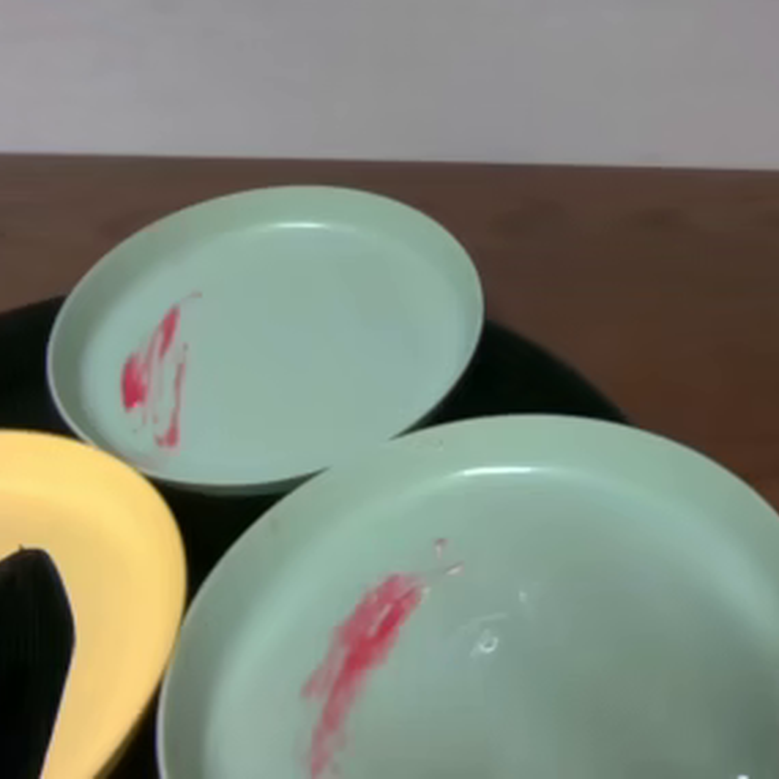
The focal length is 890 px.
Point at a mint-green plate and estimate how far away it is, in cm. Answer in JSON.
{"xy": [263, 337], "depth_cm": 39.2}
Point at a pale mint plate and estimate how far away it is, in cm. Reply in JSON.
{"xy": [520, 605], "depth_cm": 28.1}
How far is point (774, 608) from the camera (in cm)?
26.5
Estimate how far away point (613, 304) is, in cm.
45.9
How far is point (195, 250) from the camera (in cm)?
42.6
